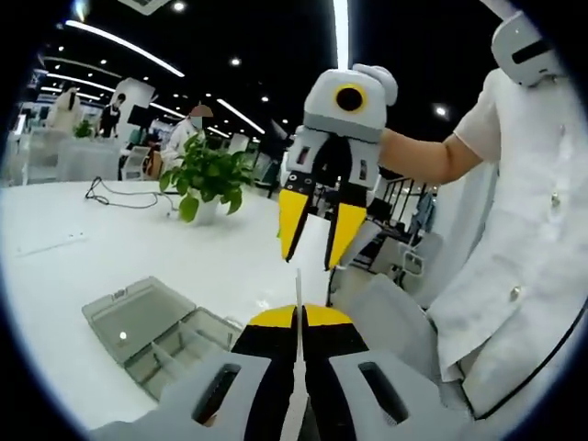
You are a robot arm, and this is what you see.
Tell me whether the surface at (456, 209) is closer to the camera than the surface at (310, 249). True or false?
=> False.
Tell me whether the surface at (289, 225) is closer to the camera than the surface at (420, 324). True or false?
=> True.
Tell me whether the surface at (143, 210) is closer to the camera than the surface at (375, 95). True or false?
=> False.
